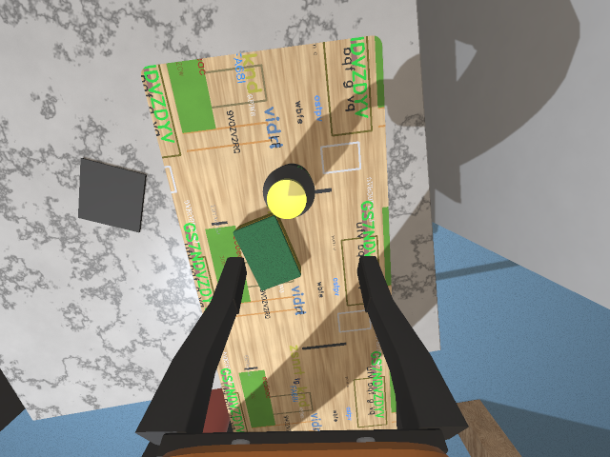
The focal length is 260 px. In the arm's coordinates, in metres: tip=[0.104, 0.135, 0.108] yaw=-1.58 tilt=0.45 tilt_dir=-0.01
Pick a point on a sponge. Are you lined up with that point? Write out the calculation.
Sponge: pixel (268, 250)
Where the gripper would land: (301, 203)
Gap right in the picture ≈ -0.042 m
Gap up in the picture ≈ -0.052 m
Picture right, in the arm's axes = (cos(yaw), sin(yaw)) = (cos(-1.58), sin(-1.58)) = (-0.009, -1.000)
Picture up, in the arm's axes = (-sin(yaw), cos(yaw)) = (1.000, -0.009)
Move = gap right × picture right + gap up × picture up = -0.042 × (-0.009, -1.000) + (-0.052) × (1.000, -0.009) = (-0.052, 0.042) m
Target = tip + move = (0.104, 0.135) + (-0.052, 0.042) = (0.052, 0.177) m
Distance to move = √((-0.052)² + 0.042²) = 0.067 m
Lined up (within 0.02 m)? 0.067 ≥ 0.02, so no
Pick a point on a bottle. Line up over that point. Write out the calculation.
Bottle: pixel (289, 191)
Where the gripper would land: (301, 203)
Gap right in the picture ≈ -0.009 m
Gap up in the picture ≈ 0.033 m
Picture right, in the arm's axes = (cos(yaw), sin(yaw)) = (cos(-1.58), sin(-1.58)) = (-0.009, -1.000)
Picture up, in the arm's axes = (-sin(yaw), cos(yaw)) = (1.000, -0.009)
Move = gap right × picture right + gap up × picture up = -0.009 × (-0.009, -1.000) + 0.033 × (1.000, -0.009) = (0.033, 0.009) m
Target = tip + move = (0.104, 0.135) + (0.033, 0.009) = (0.137, 0.144) m
Distance to move = √(0.033² + 0.009²) = 0.034 m
Lined up before the move (within 0.02 m)? 0.034 ≥ 0.02, so no
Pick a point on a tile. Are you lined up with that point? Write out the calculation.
Tile: pixel (111, 195)
Where the gripper would land: (301, 203)
Gap right in the picture ≈ -0.238 m
Gap up in the picture ≈ 0.013 m
Picture right, in the arm's axes = (cos(yaw), sin(yaw)) = (cos(-1.58), sin(-1.58)) = (-0.009, -1.000)
Picture up, in the arm's axes = (-sin(yaw), cos(yaw)) = (1.000, -0.009)
Move = gap right × picture right + gap up × picture up = -0.238 × (-0.009, -1.000) + 0.013 × (1.000, -0.009) = (0.015, 0.238) m
Target = tip + move = (0.104, 0.135) + (0.015, 0.238) = (0.119, 0.373) m
Distance to move = √(0.015² + 0.238²) = 0.238 m
Lined up (within 0.02 m)? 0.238 ≥ 0.02, so no
